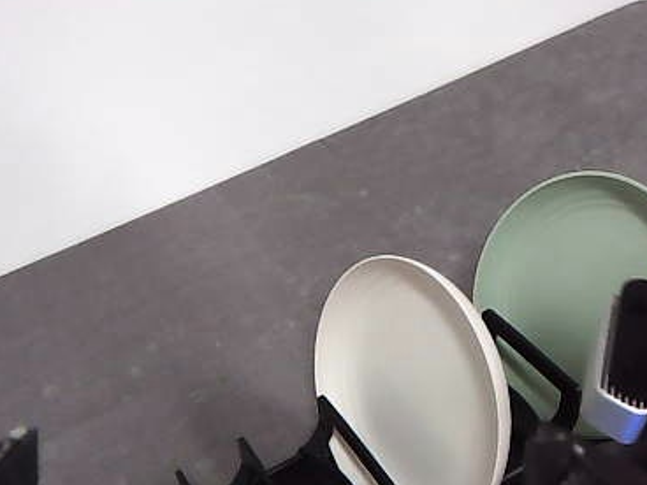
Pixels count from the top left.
[request] How far does the surface at (632,287) lie from the point of view of this shot? Give it in inches.
[reply] 15 in.
[request] From the camera, how far is the white plate at pixel (414,394)? Give it in inches.
[reply] 22 in.
[request] Give the depth of the surface at (275,176) relative to the camera. Give it in inches.
[reply] 38 in.
[request] Which would the camera see as farther away: the surface at (391,225) or the green plate at pixel (572,253)?
[reply] The surface at (391,225).
[request] The surface at (496,238) is how far from the camera? Give it in inches.
[reply] 26 in.
[request] Say whether the surface at (16,183) is located less than 60 in from the camera that shot this. True or false?
[reply] True.
[request] Verify: the surface at (208,354) has smaller depth from the camera than the surface at (187,471). True or false?
[reply] False.
[request] Could you work out the distance between the white plate at pixel (414,394) and the green plate at pixel (572,253)? Give it in inches.
[reply] 7 in.
